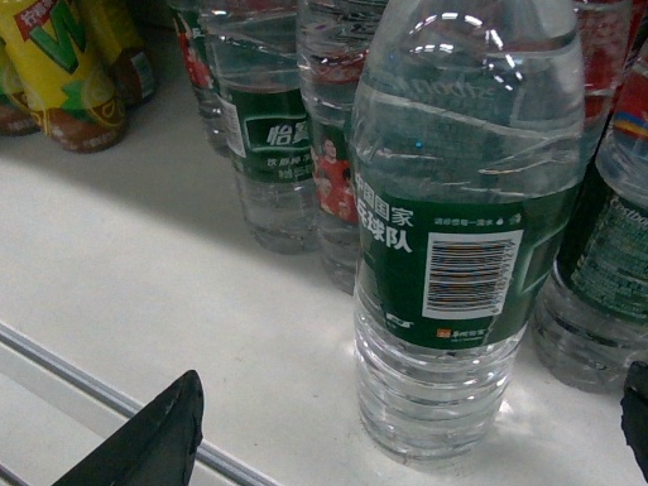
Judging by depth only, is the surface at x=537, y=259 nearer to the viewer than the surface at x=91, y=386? Yes.
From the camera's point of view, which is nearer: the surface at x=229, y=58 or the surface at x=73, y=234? The surface at x=229, y=58 is nearer the lens.
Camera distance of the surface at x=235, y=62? I'd say 242 millimetres.
